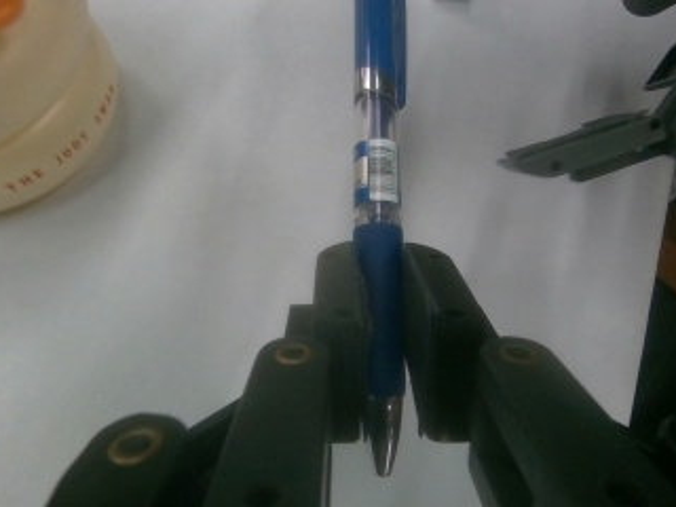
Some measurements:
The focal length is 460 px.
By my estimate, the spot at pixel (1, 303) is 6.1 inches from the camera.
The spot at pixel (436, 258) sits 3.5 inches from the camera.
In terms of distance to the camera, between the spot at pixel (410, 140) and the spot at pixel (60, 336) the larger belongs to the spot at pixel (410, 140).
The spot at pixel (163, 129) has a depth from the camera of 7.5 inches.
Measured from the camera, the spot at pixel (666, 151) is 5.2 inches away.
From where the picture was taken, the spot at pixel (142, 81) is about 7.7 inches away.
The spot at pixel (142, 81) lies at a distance from the spot at pixel (163, 129) of about 1.0 inches.
